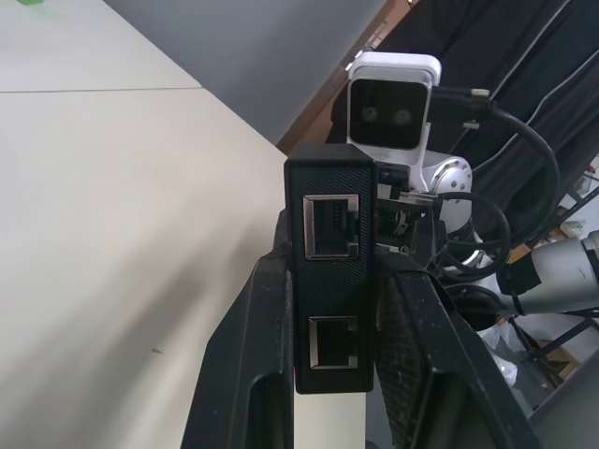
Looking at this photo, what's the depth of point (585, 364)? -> 30.3 centimeters
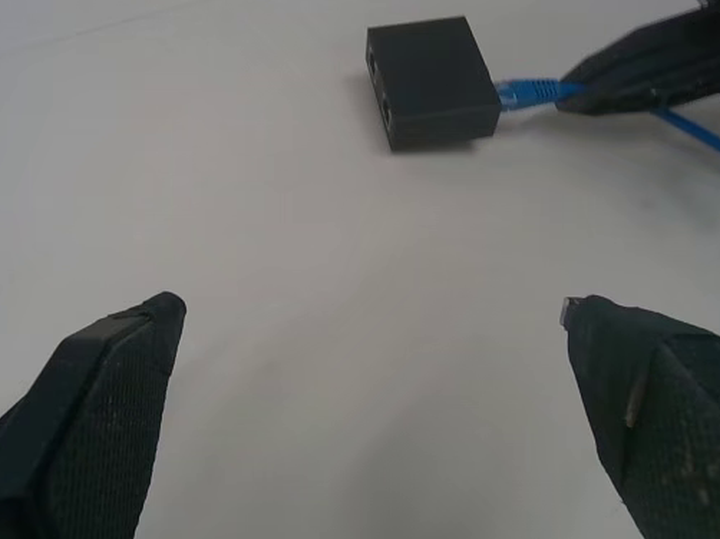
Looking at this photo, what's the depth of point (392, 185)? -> 22.9 centimeters
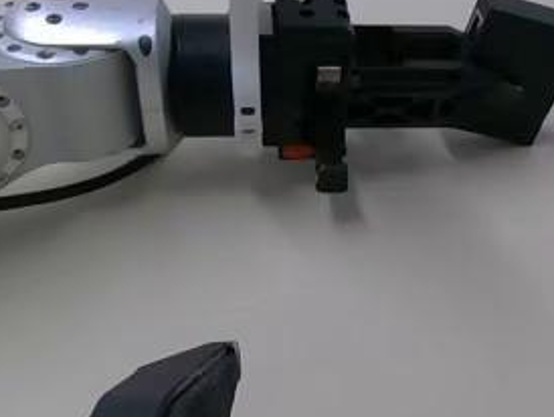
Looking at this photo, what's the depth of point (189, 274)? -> 30.3 centimeters
